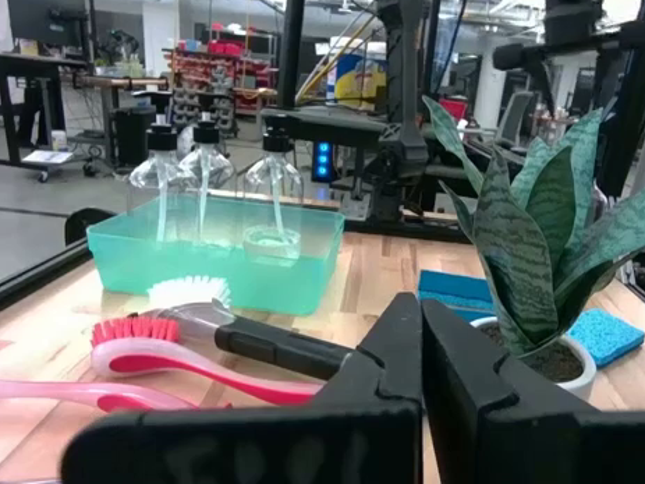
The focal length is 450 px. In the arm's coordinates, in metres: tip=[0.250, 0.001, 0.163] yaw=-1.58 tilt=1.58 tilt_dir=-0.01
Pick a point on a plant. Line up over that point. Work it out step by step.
Plant: at (553, 254)
Going straight down, the gripper lands: below the image
Gap right in the image: about 0.108 m
Gap up in the image: about 0.183 m
Image right, in the arm's axes = (cos(yaw), sin(yaw)) = (cos(-1.58), sin(-1.58)) = (-0.009, -1.000)
Image up, in the arm's axes = (-sin(yaw), cos(yaw)) = (1.000, -0.009)
Move = gap right * image right + gap up * image up = 0.108 * (-0.009, -1.000) + 0.183 * (1.000, -0.009) = (0.182, -0.110) m
New position = tip + move = (0.250, 0.001) + (0.182, -0.110) = (0.432, -0.109) m
Distance to move = sqrt(0.182^2 + (-0.110)^2) = 0.213 m
Lined up before the move (within 0.02 m)? 0.213 >= 0.02, so no
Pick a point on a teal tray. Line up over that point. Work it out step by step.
Teal tray: at (282, 288)
Going straight down, the gripper lands: below the image
Gap right in the image: about -0.100 m
Gap up in the image: about 0.330 m
Image right, in the arm's axes = (cos(yaw), sin(yaw)) = (cos(-1.58), sin(-1.58)) = (-0.009, -1.000)
Image up, in the arm's axes = (-sin(yaw), cos(yaw)) = (1.000, -0.009)
Move = gap right * image right + gap up * image up = -0.100 * (-0.009, -1.000) + 0.330 * (1.000, -0.009) = (0.331, 0.097) m
New position = tip + move = (0.250, 0.001) + (0.331, 0.097) = (0.581, 0.098) m
Distance to move = sqrt(0.331^2 + 0.097^2) = 0.345 m
Lined up before the move (within 0.02 m)? 0.345 >= 0.02, so no
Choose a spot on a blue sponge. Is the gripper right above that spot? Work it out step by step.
Blue sponge: at (609, 338)
Going straight down, the gripper lands: below the image
Gap right in the image: about 0.253 m
Gap up in the image: about 0.322 m
Image right, in the arm's axes = (cos(yaw), sin(yaw)) = (cos(-1.58), sin(-1.58)) = (-0.009, -1.000)
Image up, in the arm's axes = (-sin(yaw), cos(yaw)) = (1.000, -0.009)
Move = gap right * image right + gap up * image up = 0.253 * (-0.009, -1.000) + 0.322 * (1.000, -0.009) = (0.320, -0.256) m
New position = tip + move = (0.250, 0.001) + (0.320, -0.256) = (0.570, -0.255) m
Distance to move = sqrt(0.320^2 + (-0.256)^2) = 0.410 m
Lined up (within 0.02 m)? 0.410 >= 0.02, so no
